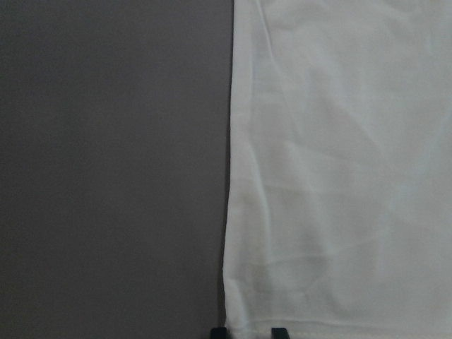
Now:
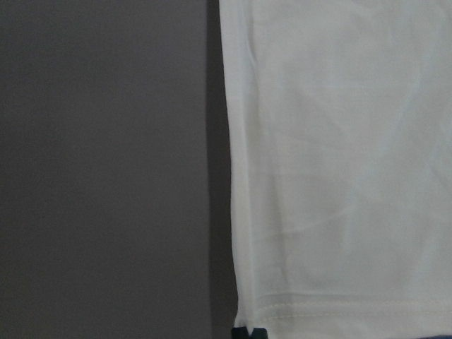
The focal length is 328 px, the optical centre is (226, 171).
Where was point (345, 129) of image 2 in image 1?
[379, 144]
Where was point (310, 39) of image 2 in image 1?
[341, 45]
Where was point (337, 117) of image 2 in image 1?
[370, 130]
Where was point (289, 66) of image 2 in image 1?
[318, 74]
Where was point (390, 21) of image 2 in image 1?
[430, 26]
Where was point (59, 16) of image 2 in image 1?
[71, 18]
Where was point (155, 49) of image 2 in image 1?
[171, 53]
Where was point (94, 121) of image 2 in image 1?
[104, 130]
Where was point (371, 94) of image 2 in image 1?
[407, 105]
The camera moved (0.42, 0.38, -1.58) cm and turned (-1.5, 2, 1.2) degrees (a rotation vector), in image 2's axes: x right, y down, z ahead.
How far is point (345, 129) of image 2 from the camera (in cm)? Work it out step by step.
Match in image 1: (379, 144)
Lens distortion: small
Corrected for the turn = (379, 144) rotated by (1.5, -2, -1.2) degrees = (365, 133)
Shift in x = 365 - 345 = 20 px
Pixels from centre = 365 - 226 = 139 px
Depth = (focal length · move right - pixels from centre · move ahead) / shift = (328 · 0.42 - 139 · (-1.58)) / 20 = (137.76 - (-219.62)) / 20 = 357.38 / 20 = 17.9 cm
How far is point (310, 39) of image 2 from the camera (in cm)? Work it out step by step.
Match in image 1: (341, 45)
Lens distortion: small
Corrected for the turn = (341, 45) rotated by (1.5, -2, -1.2) degrees = (327, 34)
Shift in x = 327 - 310 = 17 px
Pixels from centre = 327 - 226 = 101 px
Depth = (focal length · move right - pixels from centre · move ahead) / shift = (328 · 0.42 - 101 · (-1.58)) / 17 = (137.76 - (-159.58)) / 17 = 297.34 / 17 = 17.5 cm
